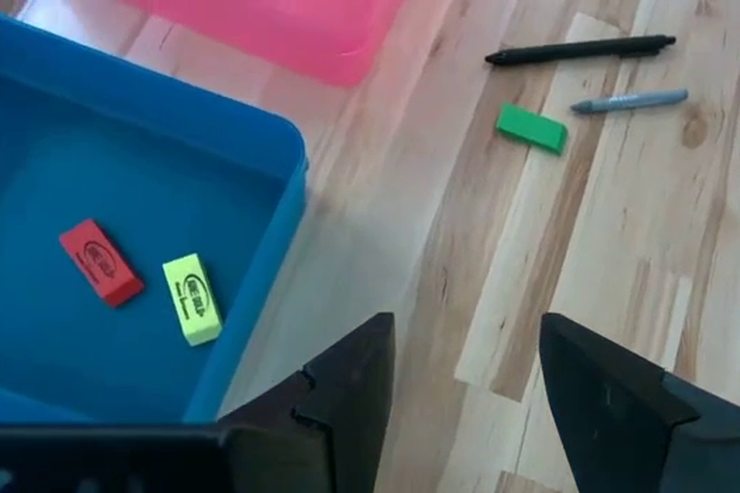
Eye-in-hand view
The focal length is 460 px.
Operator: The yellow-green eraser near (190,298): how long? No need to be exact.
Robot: I'd put the yellow-green eraser near (190,298) at 5 centimeters.
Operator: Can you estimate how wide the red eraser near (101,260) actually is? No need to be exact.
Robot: Roughly 2 centimeters.
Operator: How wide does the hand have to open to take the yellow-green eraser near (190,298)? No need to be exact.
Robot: Best guess: 2 centimeters.
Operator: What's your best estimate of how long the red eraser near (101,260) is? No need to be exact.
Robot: Estimated 5 centimeters.
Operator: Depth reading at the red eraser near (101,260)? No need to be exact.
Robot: About 25 centimeters.
